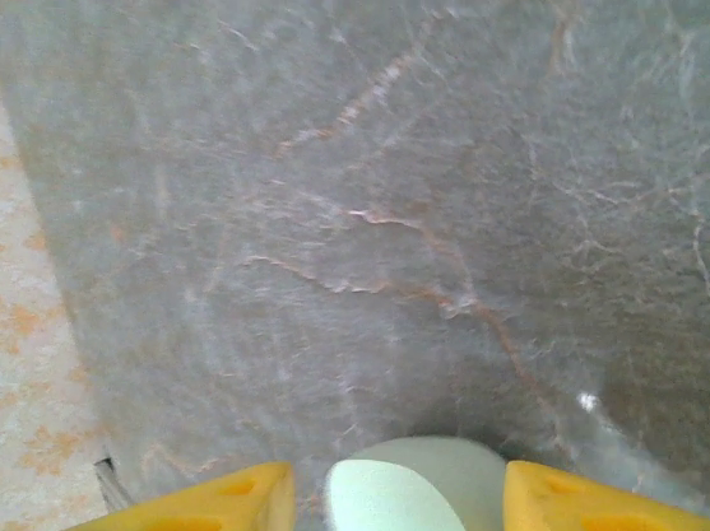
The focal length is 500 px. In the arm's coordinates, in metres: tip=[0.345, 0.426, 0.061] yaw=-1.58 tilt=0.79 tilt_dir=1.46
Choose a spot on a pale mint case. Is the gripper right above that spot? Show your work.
Pale mint case: at (405, 518)
Spot straight below the gripper: (503, 411)
Gap right in the image ≈ -0.006 m
Gap up in the image ≈ -0.019 m
Image right, in the arm's axes = (cos(yaw), sin(yaw)) = (cos(-1.58), sin(-1.58)) = (-0.009, -1.000)
Image up, in the arm's axes = (-sin(yaw), cos(yaw)) = (1.000, -0.009)
Move = gap right × image right + gap up × image up = -0.006 × (-0.009, -1.000) + (-0.019) × (1.000, -0.009) = (-0.019, 0.006) m
New position = tip + move = (0.345, 0.426) + (-0.019, 0.006) = (0.326, 0.432) m
Distance to move = √((-0.019)² + 0.006²) = 0.01992 m
Lined up (within 0.02 m)? 0.01992 < 0.02, so yes
